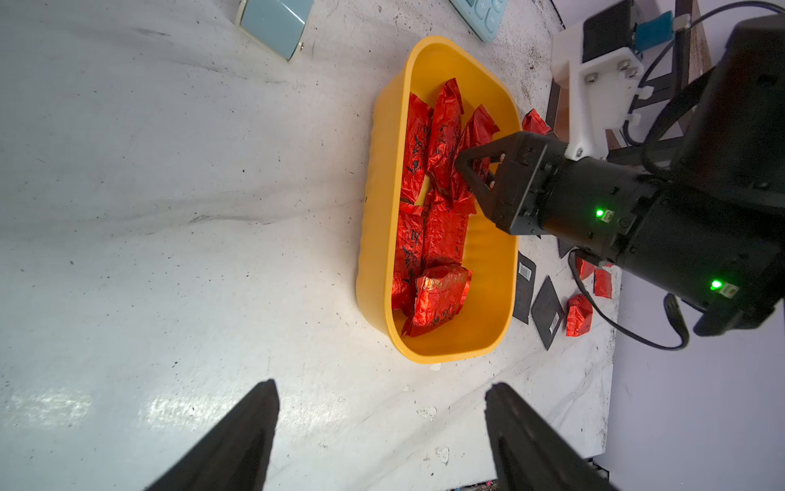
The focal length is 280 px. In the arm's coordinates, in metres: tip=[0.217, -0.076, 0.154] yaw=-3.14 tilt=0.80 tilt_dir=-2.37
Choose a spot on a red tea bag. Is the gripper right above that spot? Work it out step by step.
Red tea bag: pixel (445, 130)
Going straight down, the gripper lands at: (275, 323)
Offset right in the image ≈ 0.139 m
Offset up in the image ≈ 0.158 m
Image right, in the arm's axes = (cos(yaw), sin(yaw)) = (cos(-3.14), sin(-3.14)) = (-1.000, -0.002)
Image up, in the arm's axes = (-sin(yaw), cos(yaw)) = (0.002, -1.000)
Move = offset right × image right + offset up × image up = 0.139 × (-1.000, -0.002) + 0.158 × (0.002, -1.000) = (-0.139, -0.158) m
Target = tip + move = (0.217, -0.076) + (-0.139, -0.158) = (0.078, -0.234) m
Length of the move = √((-0.139)² + (-0.158)²) = 0.210 m
Lined up (within 0.02 m)? 0.210 ≥ 0.02, so no
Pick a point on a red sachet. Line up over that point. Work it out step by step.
Red sachet: pixel (445, 282)
Going straight down, the gripper lands at: (275, 323)
Offset right in the image ≈ 0.136 m
Offset up in the image ≈ 0.025 m
Image right, in the arm's axes = (cos(yaw), sin(yaw)) = (cos(-3.14), sin(-3.14)) = (-1.000, -0.002)
Image up, in the arm's axes = (-sin(yaw), cos(yaw)) = (0.002, -1.000)
Move = offset right × image right + offset up × image up = 0.136 × (-1.000, -0.002) + 0.025 × (0.002, -1.000) = (-0.136, -0.025) m
Target = tip + move = (0.217, -0.076) + (-0.136, -0.025) = (0.081, -0.101) m
Length of the move = √((-0.136)² + (-0.025)²) = 0.138 m
Lined up to begin with (within 0.02 m)? 0.138 ≥ 0.02, so no
